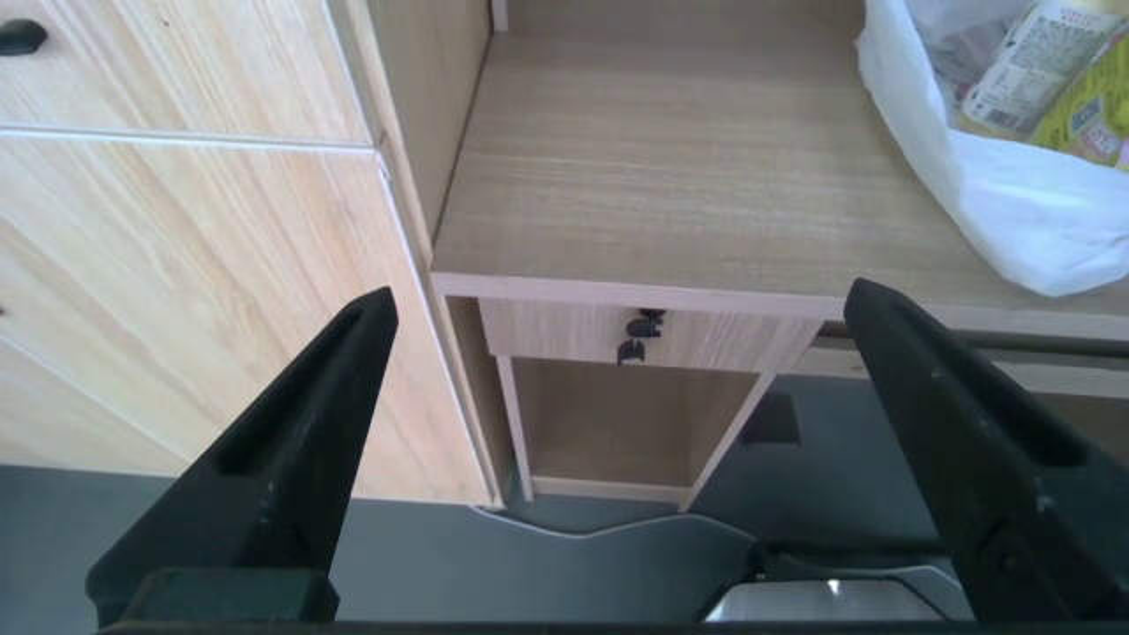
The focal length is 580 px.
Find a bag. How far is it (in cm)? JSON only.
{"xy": [1036, 203], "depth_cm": 38.4}
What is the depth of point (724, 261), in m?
0.433
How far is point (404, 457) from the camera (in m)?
0.788
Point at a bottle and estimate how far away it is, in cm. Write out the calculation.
Pixel: (1055, 37)
Endpoints: (1007, 33), (1068, 84)
Apparent size = √((1068 - 1007)² + (84 - 33)²) = 80 px
Physical size ≈ 6.0 cm
Depth = focal length · physical size / apparent size = 580 · 6.0 / 80 = 43.5 cm
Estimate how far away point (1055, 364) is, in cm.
48.9
